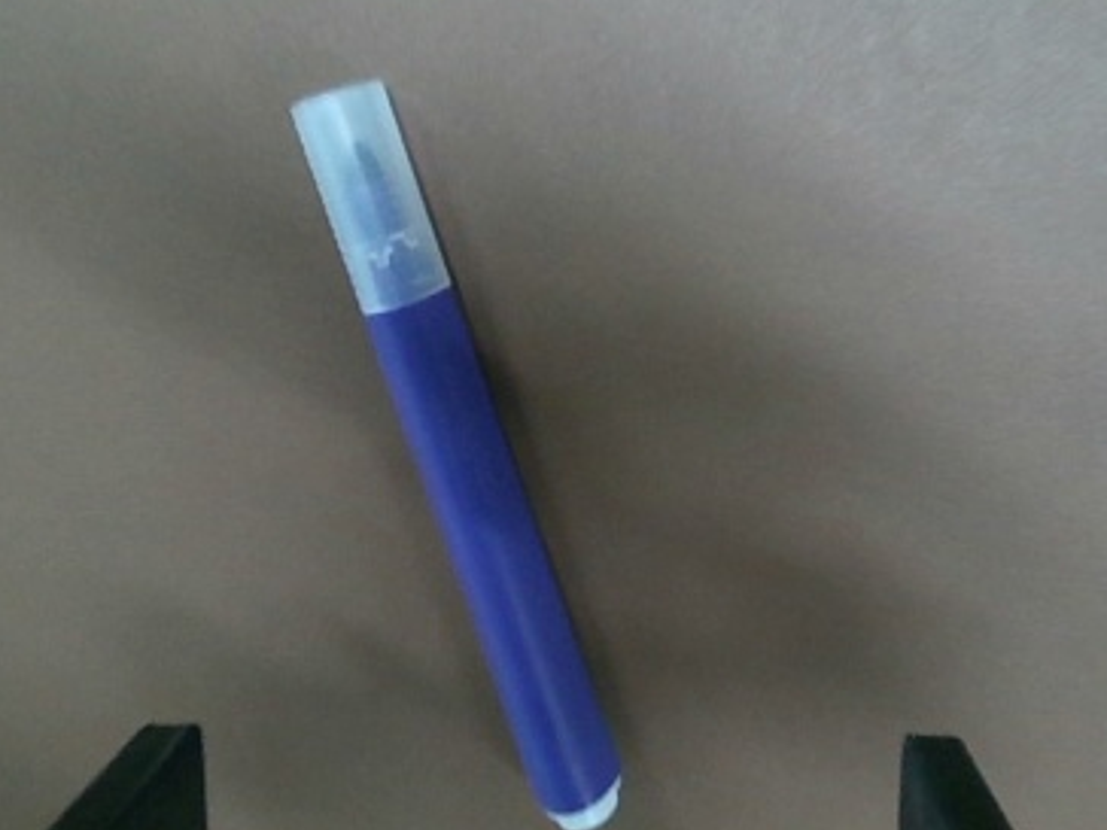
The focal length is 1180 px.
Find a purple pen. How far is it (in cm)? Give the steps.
Location: (348, 126)
Opposite edges: (334, 91), (593, 829)
Size in pixels = √((593 - 334)² + (829 - 91)²) = 782 px
Physical size ≈ 13.3 cm
Depth = focal length × physical size / size in pixels = 1180 × 13.3 / 782 = 20.1 cm
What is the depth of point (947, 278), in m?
0.188
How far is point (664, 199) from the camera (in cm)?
18.9
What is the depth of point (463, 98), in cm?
18.8
